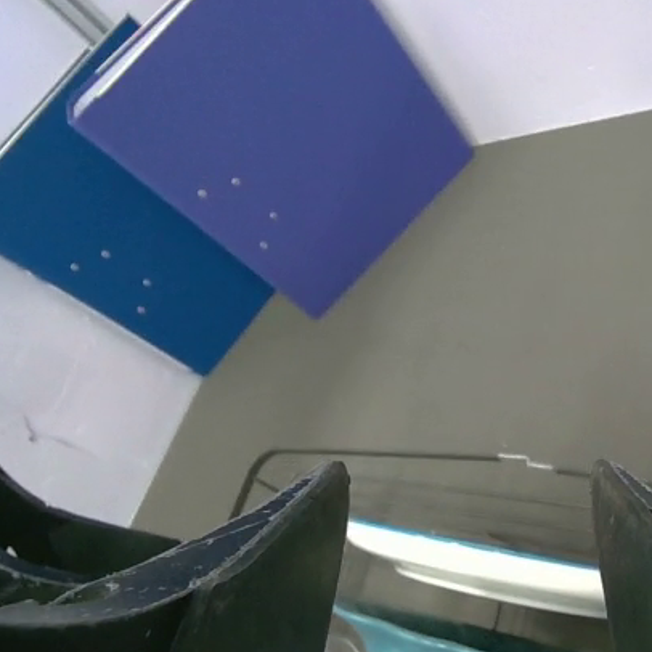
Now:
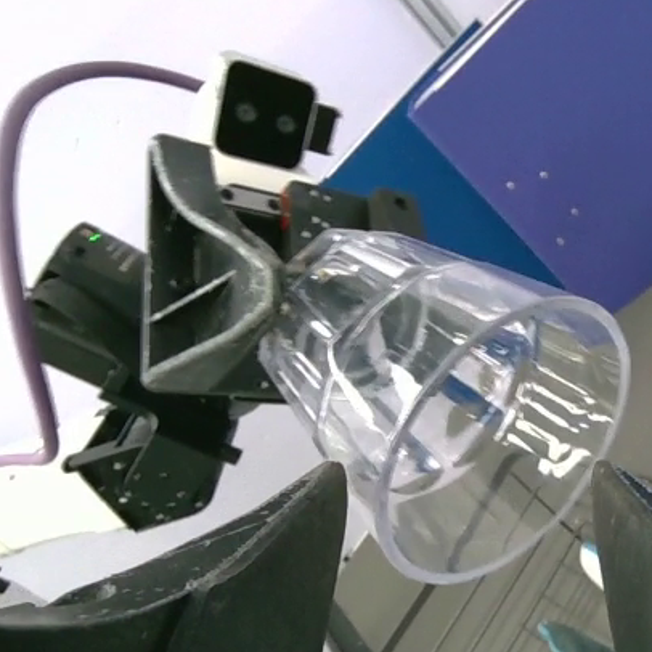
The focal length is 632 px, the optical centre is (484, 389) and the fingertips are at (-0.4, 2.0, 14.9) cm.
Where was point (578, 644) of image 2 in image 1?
[354, 603]
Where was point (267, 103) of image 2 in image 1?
out of view
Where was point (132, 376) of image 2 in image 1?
out of view
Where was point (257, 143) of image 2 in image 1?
out of view
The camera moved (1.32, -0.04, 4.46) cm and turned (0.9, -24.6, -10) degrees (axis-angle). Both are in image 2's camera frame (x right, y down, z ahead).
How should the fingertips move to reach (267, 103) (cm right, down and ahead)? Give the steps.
In image 1: out of view, so can't triangulate
Depth by eye ≈ 28.3 cm
Right of the camera ≈ -9.9 cm
Down from the camera ≈ -12.9 cm
From the fingertips = (right, down, depth) - fingertips = (-9.9, -12.9, 28.3) - (-0.4, 2.0, 14.9) = (-9.5, -14.9, 13.4) cm
Between the fingers? no
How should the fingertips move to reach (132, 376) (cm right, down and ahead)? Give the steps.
In image 1: out of view, so can't triangulate
Depth by eye ≈ 31.9 cm
Right of the camera ≈ -18.0 cm
Down from the camera ≈ -0.6 cm
From the fingertips = (right, down, depth) - fingertips = (-18.0, -0.6, 31.9) - (-0.4, 2.0, 14.9) = (-17.6, -2.6, 17.0) cm
Between the fingers? no
